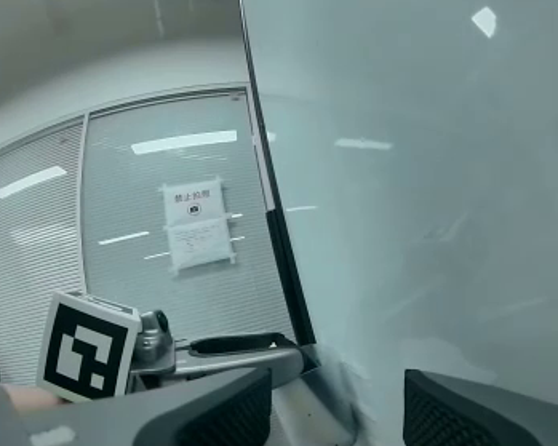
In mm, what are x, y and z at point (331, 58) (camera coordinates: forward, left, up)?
(148, -30, 112)

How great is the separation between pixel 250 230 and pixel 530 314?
1.308 metres

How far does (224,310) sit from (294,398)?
3.654ft

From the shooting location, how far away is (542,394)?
1.49 inches

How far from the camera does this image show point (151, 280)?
47.17 inches

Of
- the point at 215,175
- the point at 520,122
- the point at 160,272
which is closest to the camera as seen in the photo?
the point at 520,122

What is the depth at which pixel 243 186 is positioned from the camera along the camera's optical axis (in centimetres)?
140.0

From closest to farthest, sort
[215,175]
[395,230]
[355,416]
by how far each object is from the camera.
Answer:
[395,230] → [355,416] → [215,175]

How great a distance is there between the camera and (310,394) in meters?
0.170

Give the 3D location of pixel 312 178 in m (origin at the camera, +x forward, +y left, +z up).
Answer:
(0.201, -0.027, 0.038)

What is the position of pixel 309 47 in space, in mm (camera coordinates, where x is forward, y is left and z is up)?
(176, -18, 141)

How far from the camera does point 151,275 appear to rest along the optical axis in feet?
3.952

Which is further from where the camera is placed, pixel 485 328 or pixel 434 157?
pixel 434 157

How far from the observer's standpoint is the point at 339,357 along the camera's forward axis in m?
0.196

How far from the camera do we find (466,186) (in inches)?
2.83

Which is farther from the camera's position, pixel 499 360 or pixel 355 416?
pixel 355 416

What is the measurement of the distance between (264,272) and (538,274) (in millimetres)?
1269

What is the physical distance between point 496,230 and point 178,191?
4.679 ft

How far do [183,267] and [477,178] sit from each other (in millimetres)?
1314

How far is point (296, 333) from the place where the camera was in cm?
27.8

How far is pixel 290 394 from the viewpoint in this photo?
0.171 meters

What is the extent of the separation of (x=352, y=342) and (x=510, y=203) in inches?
6.17

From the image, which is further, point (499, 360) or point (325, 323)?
point (325, 323)
